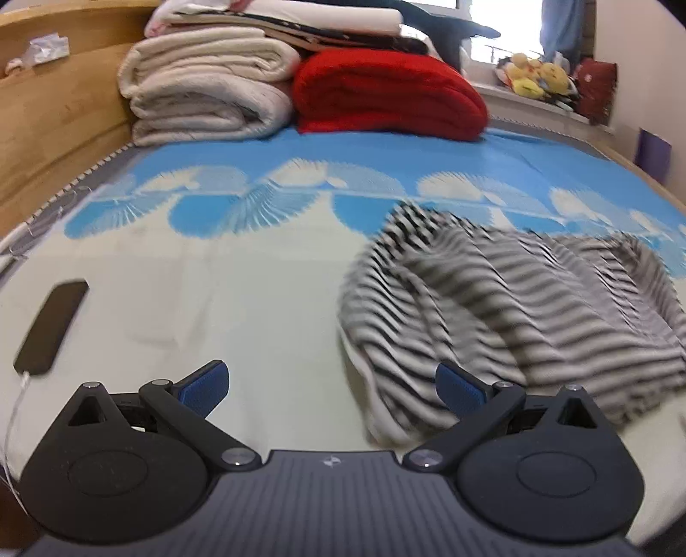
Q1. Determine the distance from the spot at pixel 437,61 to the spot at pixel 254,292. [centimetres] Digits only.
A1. 90.2

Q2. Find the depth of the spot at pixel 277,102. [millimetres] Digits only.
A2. 789

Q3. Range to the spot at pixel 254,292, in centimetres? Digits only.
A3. 35.1

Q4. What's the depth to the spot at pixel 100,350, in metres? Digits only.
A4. 0.281

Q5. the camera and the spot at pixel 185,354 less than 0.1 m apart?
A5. no

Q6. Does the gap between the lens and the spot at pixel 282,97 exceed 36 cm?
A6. yes

